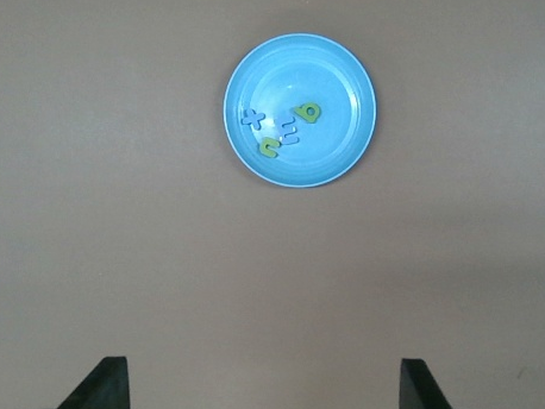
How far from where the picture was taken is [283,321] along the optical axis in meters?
0.655

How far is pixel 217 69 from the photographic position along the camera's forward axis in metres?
0.629

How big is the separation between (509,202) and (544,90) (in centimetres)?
15.7

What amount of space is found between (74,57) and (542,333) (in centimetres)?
75.8

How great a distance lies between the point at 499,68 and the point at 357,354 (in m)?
0.441

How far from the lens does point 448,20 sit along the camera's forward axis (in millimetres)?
604

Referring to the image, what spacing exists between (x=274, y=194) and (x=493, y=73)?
33.7 cm

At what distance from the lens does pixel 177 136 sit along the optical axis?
0.640 m

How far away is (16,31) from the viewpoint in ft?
2.104

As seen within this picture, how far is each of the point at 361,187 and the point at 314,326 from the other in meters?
0.208

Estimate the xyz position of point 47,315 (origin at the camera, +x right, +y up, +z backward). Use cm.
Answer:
(-32.5, -16.1, -67.5)

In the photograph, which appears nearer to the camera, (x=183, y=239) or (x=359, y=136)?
(x=359, y=136)

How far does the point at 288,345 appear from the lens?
0.657 m

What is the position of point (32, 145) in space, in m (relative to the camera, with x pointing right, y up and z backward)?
(-0.333, 0.082, -0.654)

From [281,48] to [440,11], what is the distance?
0.716 ft

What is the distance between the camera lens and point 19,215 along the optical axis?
2.180ft

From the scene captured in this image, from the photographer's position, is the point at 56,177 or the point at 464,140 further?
the point at 56,177

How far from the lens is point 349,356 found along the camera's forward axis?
2.143 ft

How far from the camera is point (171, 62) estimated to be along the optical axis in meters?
0.632

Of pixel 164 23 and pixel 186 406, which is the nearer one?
pixel 164 23

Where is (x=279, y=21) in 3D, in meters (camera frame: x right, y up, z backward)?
(0.009, 0.244, -0.618)
